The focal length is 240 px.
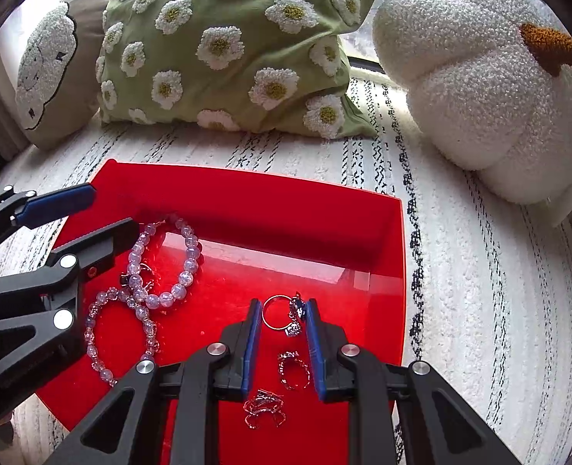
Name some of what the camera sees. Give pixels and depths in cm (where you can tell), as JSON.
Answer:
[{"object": "red tray", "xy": [361, 218], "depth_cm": 13.7}, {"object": "silver ring", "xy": [280, 315]}, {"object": "white pumpkin cushion", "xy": [488, 102]}, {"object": "green daisy cushion", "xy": [225, 56], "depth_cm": 16.6}]

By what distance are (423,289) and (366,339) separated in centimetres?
6.0

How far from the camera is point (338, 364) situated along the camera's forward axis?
0.235 feet

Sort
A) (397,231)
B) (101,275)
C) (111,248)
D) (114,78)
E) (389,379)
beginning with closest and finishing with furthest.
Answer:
(389,379), (111,248), (397,231), (101,275), (114,78)

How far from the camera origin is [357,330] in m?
0.134

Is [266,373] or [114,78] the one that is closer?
[266,373]

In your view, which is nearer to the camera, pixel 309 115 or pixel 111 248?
pixel 111 248

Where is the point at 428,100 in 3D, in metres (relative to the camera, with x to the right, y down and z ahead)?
(0.140, -0.132, 0.176)

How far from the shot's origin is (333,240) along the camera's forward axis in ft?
0.511

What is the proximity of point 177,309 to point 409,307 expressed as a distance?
15.9 cm

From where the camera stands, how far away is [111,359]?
11.7 cm

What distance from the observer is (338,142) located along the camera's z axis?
228mm

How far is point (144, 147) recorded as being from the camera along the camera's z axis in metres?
0.235

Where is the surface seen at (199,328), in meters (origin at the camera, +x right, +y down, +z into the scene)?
(-0.055, 0.060, 0.135)

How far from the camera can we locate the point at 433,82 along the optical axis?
0.160m

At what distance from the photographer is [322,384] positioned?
64mm

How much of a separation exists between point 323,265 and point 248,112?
0.156 m

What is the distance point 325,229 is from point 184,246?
0.333 feet
